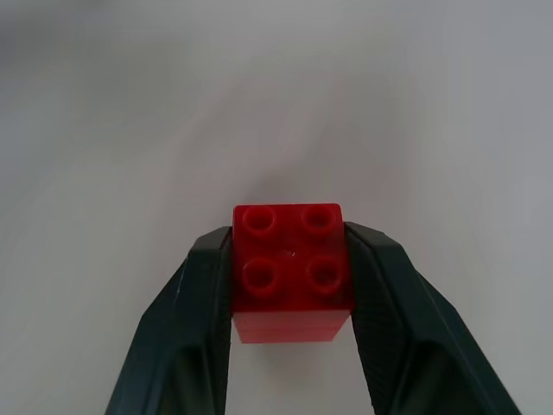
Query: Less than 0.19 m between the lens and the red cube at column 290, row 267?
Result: yep
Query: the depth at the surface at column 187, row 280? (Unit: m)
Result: 0.066 m
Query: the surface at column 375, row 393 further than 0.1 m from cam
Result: nope
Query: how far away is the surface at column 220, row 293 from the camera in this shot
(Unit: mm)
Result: 67 mm
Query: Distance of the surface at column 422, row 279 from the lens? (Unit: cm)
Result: 6.9 cm
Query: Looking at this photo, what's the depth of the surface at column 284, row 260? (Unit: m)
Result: 0.085 m
